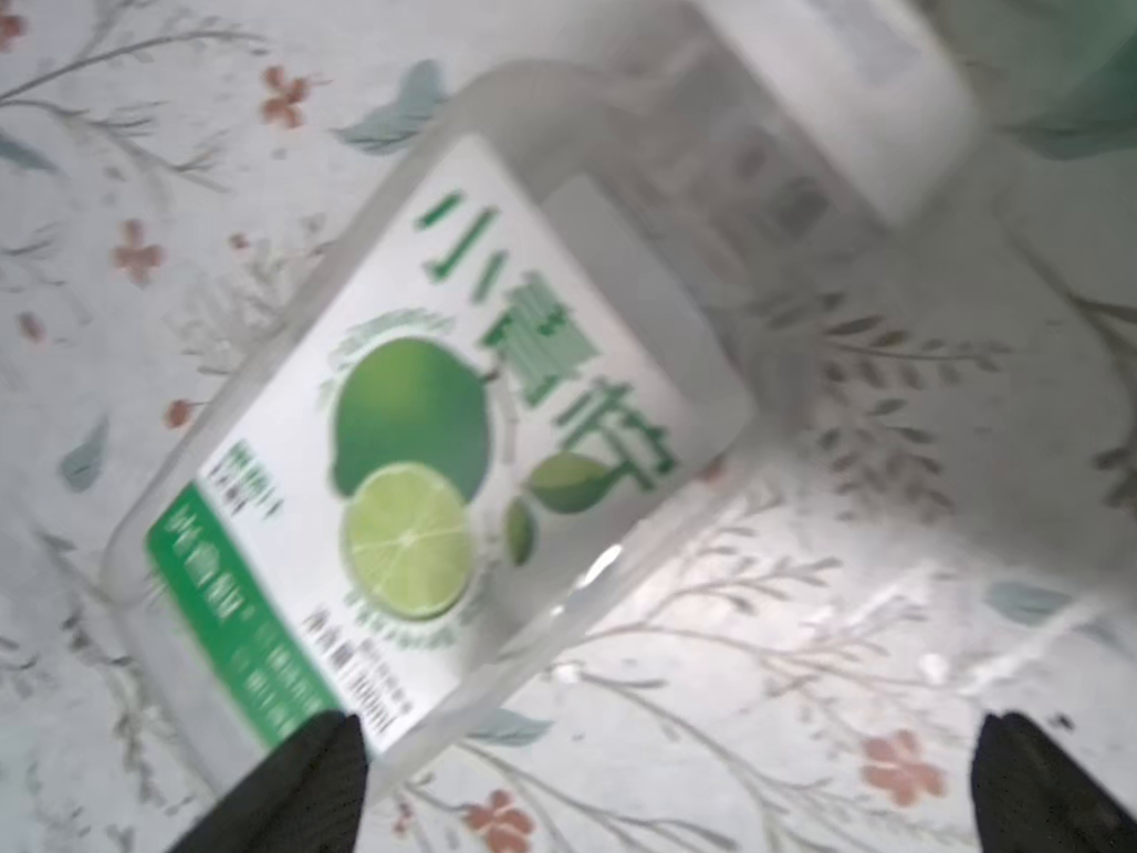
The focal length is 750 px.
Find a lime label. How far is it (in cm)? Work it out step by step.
Pixel: (461, 439)
Edges: (305, 332), (556, 602)
Size in the image = √((556 - 305)² + (602 - 332)²) = 369 px
True size ≈ 5.2 cm
Distance from the camera = focal length × true size / size in the image = 750 × 5.2 / 369 = 10.6 cm
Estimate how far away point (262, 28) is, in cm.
15.5
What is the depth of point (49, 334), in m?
0.18
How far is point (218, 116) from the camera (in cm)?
16.1
